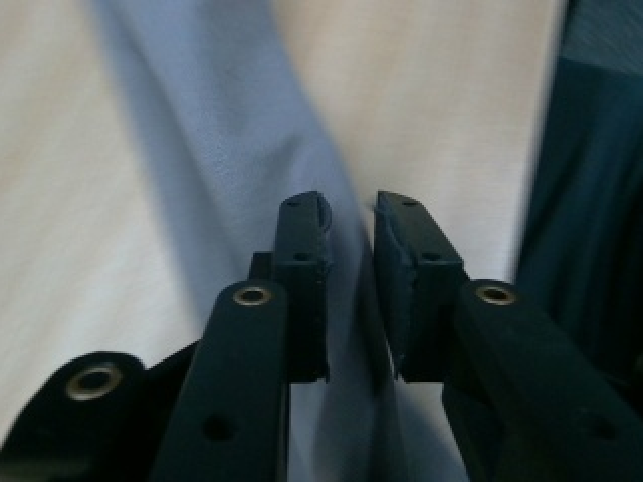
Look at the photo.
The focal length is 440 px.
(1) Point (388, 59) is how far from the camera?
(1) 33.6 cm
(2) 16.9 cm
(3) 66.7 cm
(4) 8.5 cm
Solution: (2) 16.9 cm
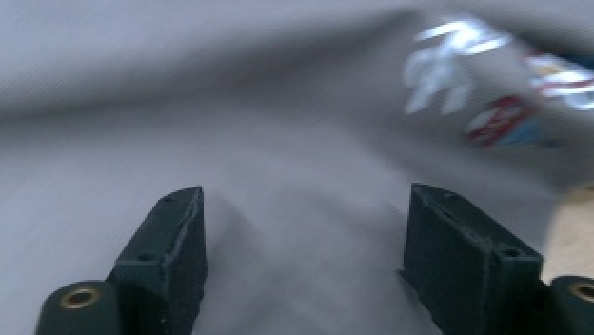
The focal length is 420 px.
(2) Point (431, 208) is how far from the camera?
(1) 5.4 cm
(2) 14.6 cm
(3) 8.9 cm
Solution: (3) 8.9 cm
